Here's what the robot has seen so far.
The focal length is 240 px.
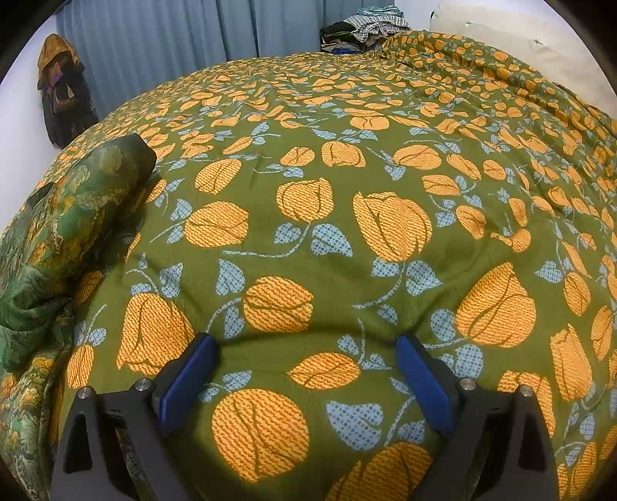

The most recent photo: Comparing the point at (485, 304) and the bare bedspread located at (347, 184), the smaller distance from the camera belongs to the point at (485, 304).
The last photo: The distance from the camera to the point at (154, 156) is 168 mm.
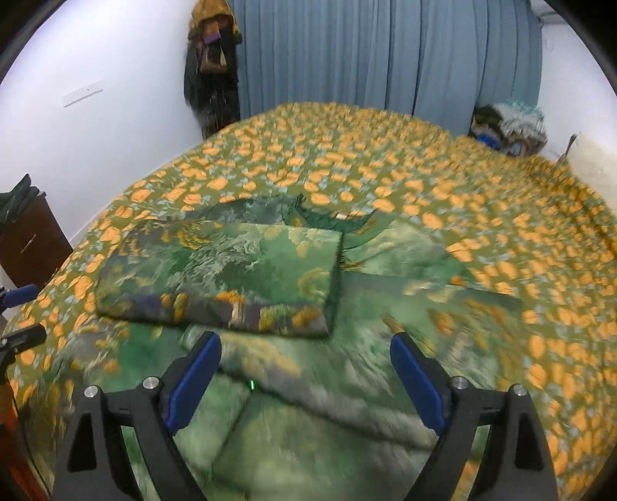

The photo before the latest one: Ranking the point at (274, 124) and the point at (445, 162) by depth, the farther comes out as the point at (274, 124).
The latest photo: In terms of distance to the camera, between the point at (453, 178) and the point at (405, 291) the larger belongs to the point at (453, 178).
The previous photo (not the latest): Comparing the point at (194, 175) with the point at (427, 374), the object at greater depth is the point at (194, 175).
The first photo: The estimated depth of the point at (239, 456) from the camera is 59 mm.
